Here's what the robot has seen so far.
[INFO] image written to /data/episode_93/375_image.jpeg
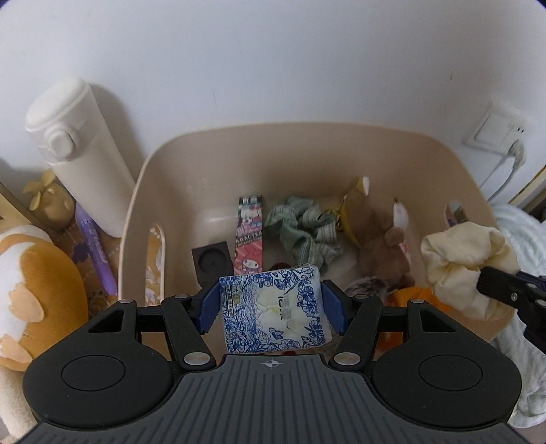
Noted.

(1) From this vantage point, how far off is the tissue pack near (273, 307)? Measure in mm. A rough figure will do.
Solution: From where the picture was taken, the tissue pack near (273, 307) is about 124 mm away.
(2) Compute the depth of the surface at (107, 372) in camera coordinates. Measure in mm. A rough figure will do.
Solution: Looking through the camera, the surface at (107, 372) is about 47 mm away.
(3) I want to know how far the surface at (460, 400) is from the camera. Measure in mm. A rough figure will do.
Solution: The z-distance from the camera to the surface at (460, 400) is 37 mm.
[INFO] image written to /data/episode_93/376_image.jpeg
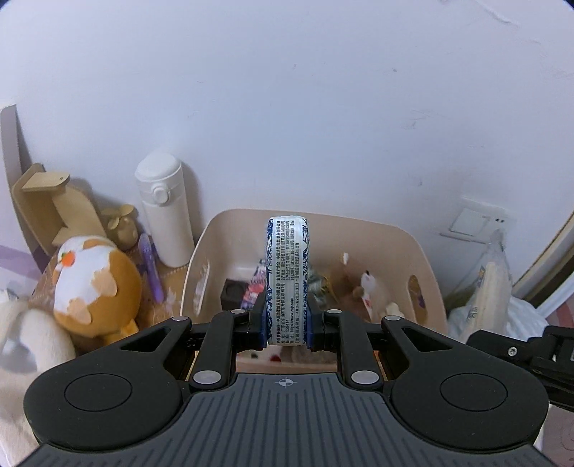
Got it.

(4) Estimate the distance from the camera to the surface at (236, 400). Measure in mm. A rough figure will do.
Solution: From the viewpoint of this photo, the surface at (236, 400) is 53 mm away.
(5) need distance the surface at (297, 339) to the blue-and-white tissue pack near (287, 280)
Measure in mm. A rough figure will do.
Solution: Between the surface at (297, 339) and the blue-and-white tissue pack near (287, 280), the distance is 28 mm.
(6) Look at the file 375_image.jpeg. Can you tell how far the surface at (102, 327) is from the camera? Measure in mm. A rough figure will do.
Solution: Along the camera's viewing axis, the surface at (102, 327) is 73 mm out.
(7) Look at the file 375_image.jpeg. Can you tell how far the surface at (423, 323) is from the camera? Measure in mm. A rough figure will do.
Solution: Along the camera's viewing axis, the surface at (423, 323) is 80 mm out.
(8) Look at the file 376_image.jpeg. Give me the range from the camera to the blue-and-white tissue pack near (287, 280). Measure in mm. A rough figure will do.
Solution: Seen from the camera, the blue-and-white tissue pack near (287, 280) lies at a depth of 125 mm.
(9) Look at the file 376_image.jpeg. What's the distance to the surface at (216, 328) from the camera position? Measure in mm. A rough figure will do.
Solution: The camera's distance to the surface at (216, 328) comes out to 88 mm.
